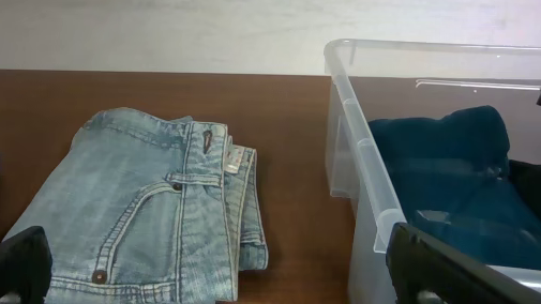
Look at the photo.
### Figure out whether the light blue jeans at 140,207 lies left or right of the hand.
left

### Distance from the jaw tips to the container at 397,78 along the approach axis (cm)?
around 27.2cm

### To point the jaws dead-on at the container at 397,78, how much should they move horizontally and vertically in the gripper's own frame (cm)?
18.3cm to the right, 4.7cm down

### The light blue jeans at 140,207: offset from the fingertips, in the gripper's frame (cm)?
6.9cm to the left, 12.5cm down, 16.4cm forward

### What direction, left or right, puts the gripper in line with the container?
right

